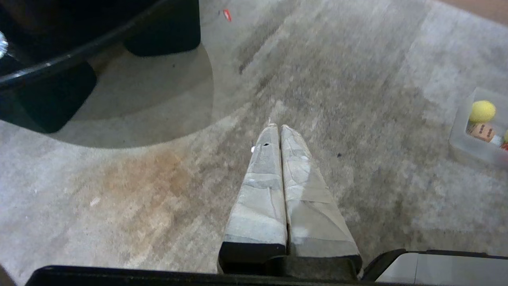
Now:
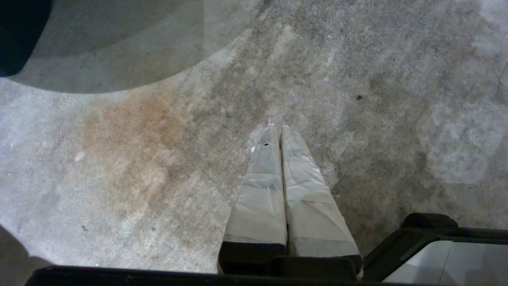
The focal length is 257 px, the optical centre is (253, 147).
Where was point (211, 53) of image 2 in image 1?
[218, 119]
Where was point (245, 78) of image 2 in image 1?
[245, 139]
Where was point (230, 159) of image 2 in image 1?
[230, 206]
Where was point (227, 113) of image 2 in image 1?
[229, 166]
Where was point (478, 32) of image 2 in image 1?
[424, 108]
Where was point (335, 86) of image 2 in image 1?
[319, 146]
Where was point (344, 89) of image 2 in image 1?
[326, 148]
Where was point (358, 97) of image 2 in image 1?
[338, 154]
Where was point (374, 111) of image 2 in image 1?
[352, 166]
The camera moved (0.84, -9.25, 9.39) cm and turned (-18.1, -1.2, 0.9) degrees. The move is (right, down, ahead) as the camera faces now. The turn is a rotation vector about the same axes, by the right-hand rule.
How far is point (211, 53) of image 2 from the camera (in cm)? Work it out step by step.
Match in image 1: (218, 119)
Lens distortion: small
Without the rotation = (218, 119) rotated by (18.1, 1.2, -0.9) degrees = (219, 32)
Parallax in y = 32 - 53 = -21 px
Pixels from centre = 32 - 147 = -115 px
Depth = (focal length · move down - pixels from centre · move ahead) / parallax = (257 · (-9.25) - (-115) · 9.39) / (-21) = (-2377.25 - (-1079.85)) / (-21) = -1297.4 / (-21) = 61.8 cm
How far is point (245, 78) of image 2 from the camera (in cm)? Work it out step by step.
Match in image 1: (245, 139)
Lens distortion: small
Without the rotation = (245, 139) rotated by (18.1, 1.2, -0.9) degrees = (249, 54)
Parallax in y = 54 - 78 = -24 px
Pixels from centre = 54 - 147 = -93 px
Depth = (focal length · move down - pixels from centre · move ahead) / parallax = (257 · (-9.25) - (-93) · 9.39) / (-24) = (-2377.25 - (-873.27)) / (-24) = -1503.98 / (-24) = 62.7 cm
